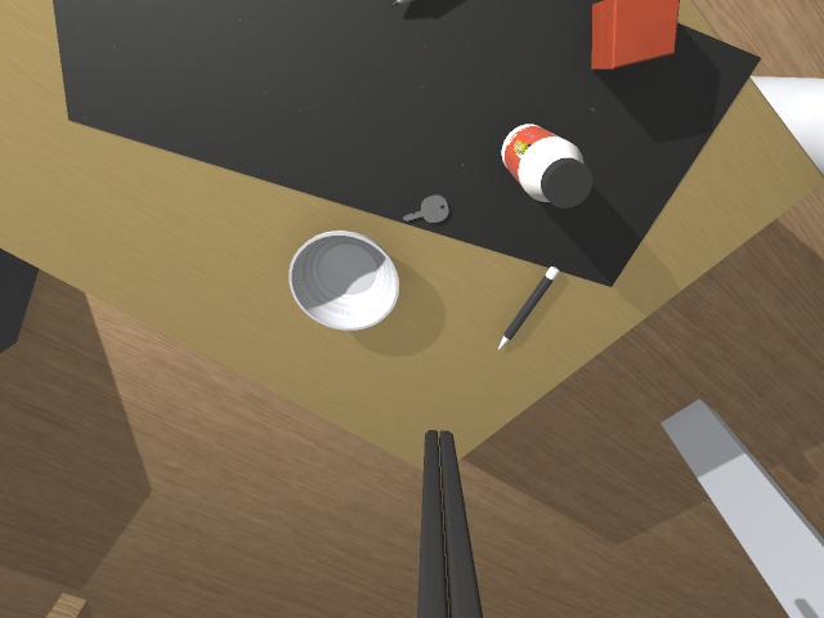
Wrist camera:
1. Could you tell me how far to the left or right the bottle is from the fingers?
Right: 3.1 inches.
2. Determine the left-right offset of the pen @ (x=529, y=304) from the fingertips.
Right: 4.6 inches.
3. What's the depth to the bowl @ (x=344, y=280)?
17.3 inches.
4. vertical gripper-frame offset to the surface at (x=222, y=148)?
Up: 2.3 inches.
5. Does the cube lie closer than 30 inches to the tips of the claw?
Yes.
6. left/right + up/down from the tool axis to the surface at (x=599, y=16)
Right: 5.1 inches / up: 6.2 inches.
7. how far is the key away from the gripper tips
11.2 inches.
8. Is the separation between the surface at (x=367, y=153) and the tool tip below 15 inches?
Yes.
